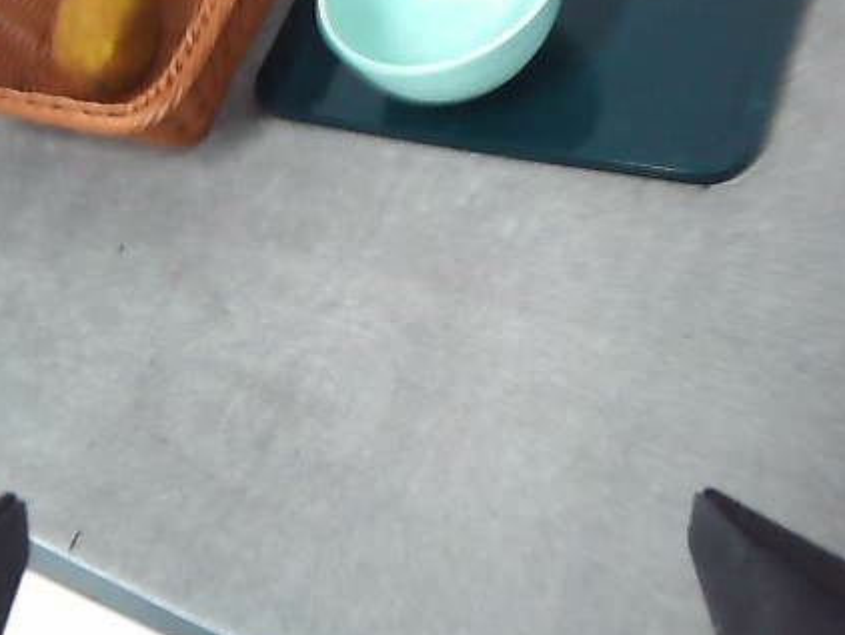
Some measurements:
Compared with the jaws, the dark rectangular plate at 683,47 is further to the right in the image.
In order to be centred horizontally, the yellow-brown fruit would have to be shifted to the right.
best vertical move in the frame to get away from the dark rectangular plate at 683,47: down
